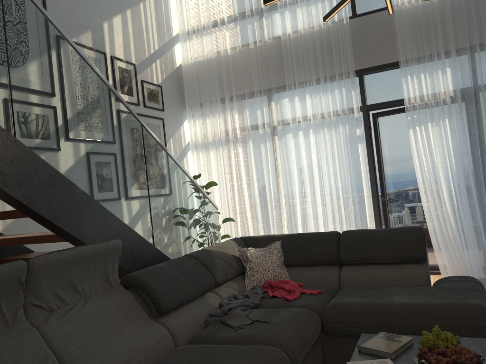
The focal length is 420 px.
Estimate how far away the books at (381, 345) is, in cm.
207.6
